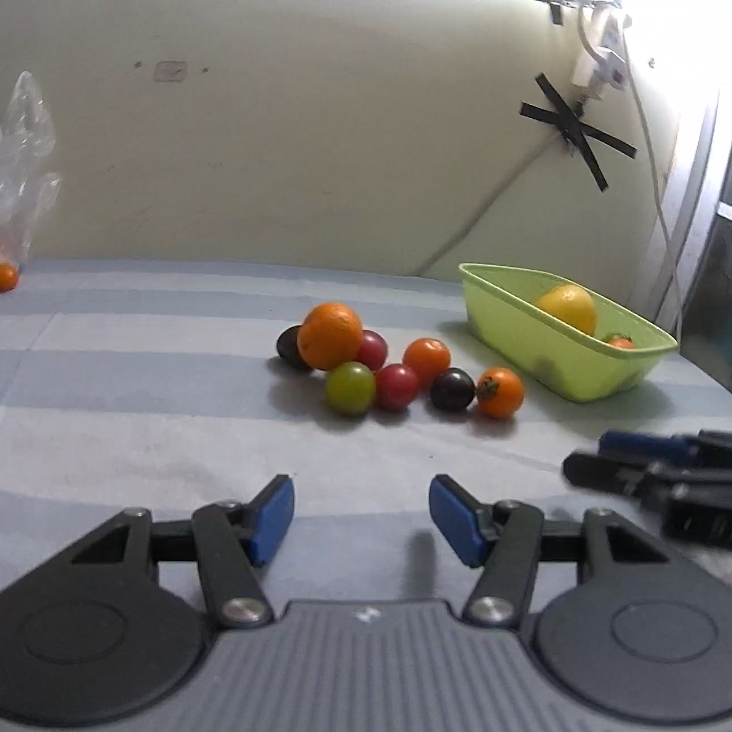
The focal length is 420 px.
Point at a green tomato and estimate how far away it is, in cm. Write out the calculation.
Pixel: (351, 388)
Opposite edges: (349, 417), (351, 362)
Size in the image = sqrt((351 - 349)^2 + (417 - 362)^2) = 55 px
True size ≈ 2.8 cm
Depth = focal length * true size / size in the image = 420 * 2.8 / 55 = 21.4 cm
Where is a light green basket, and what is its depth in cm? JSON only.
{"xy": [521, 333], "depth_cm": 29.0}
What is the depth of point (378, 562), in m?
0.146
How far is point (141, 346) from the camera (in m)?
0.239
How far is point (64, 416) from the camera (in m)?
0.170
